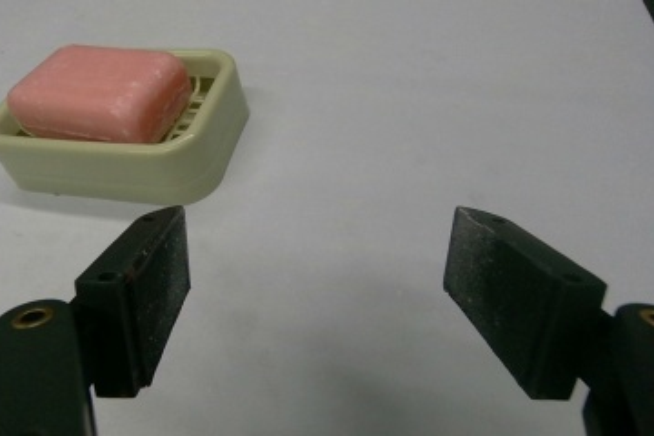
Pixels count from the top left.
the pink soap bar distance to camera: 17.9 cm
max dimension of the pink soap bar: 8.1 cm
